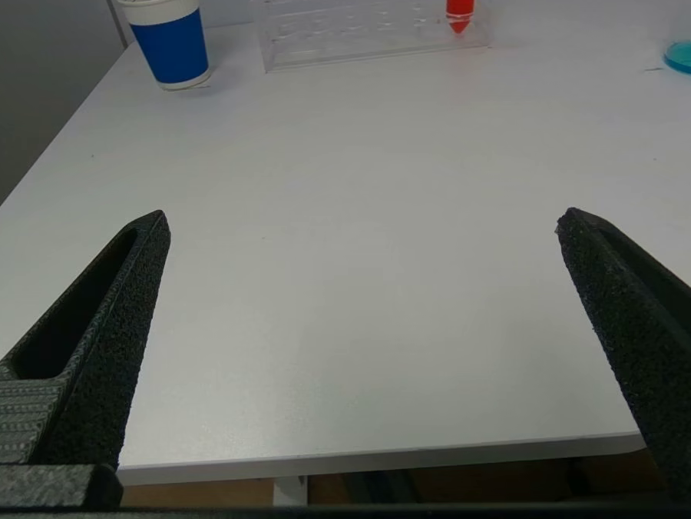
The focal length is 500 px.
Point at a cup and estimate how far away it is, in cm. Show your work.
Pixel: (161, 6)
Edge pixels: (136, 39), (203, 29)
Span in the image = √((203 − 136)² + (39 − 29)²) = 68 px
Physical span ≈ 6.7 cm
Depth = focal length × physical span / span in the image = 500 × 6.7 / 68 = 49.3 cm
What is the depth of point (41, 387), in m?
0.072
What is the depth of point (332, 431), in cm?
22.2
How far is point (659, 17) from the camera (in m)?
0.524
